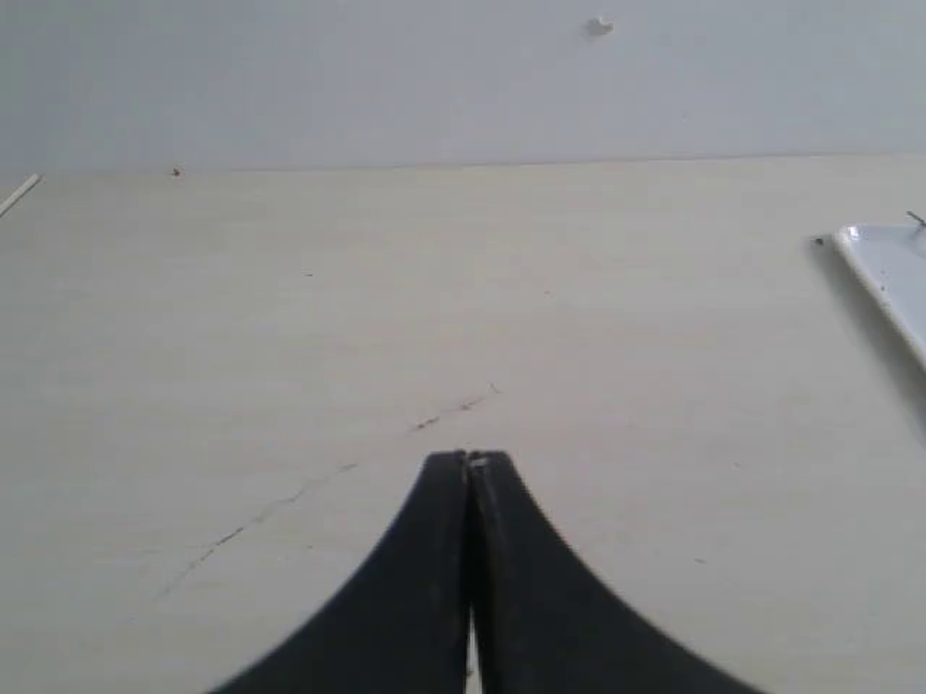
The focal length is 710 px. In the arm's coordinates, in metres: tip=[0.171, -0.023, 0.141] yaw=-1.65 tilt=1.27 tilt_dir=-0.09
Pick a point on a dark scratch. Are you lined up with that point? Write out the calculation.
Dark scratch: at (462, 407)
Going straight down, the gripper lands: below the picture
Error right in the picture ≈ 0.005 m
Error up in the picture ≈ 0.206 m
Picture right, in the arm's axes = (cos(yaw), sin(yaw)) = (cos(-1.65), sin(-1.65)) = (-0.079, -0.997)
Picture up, in the arm's axes = (-sin(yaw), cos(yaw)) = (0.997, -0.079)
Move = error right * picture right + error up * picture up = 0.005 * (-0.079, -0.997) + 0.206 * (0.997, -0.079) = (0.205, -0.021) m
Goal = tip + move = (0.171, -0.023) + (0.205, -0.021) = (0.376, -0.044) m
Distance to move = sqrt(0.205^2 + (-0.021)^2) = 0.206 m
Lined up (within 0.02 m)? 0.206 >= 0.02, so no
